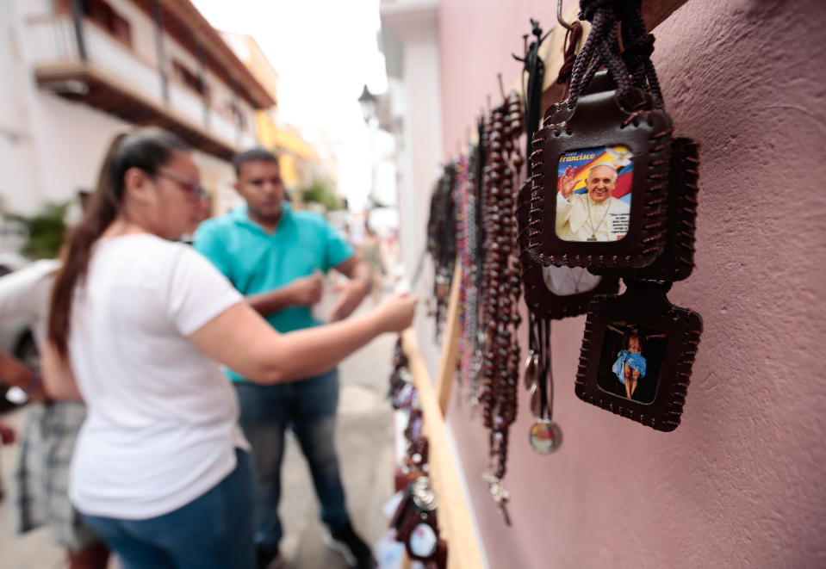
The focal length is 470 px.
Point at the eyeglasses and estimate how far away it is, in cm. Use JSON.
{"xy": [186, 185], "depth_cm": 107.3}
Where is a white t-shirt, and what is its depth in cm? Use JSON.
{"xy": [149, 381], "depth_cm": 95.6}
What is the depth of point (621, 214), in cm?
43.1
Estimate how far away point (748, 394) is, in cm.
47.3
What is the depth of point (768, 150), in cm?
44.3
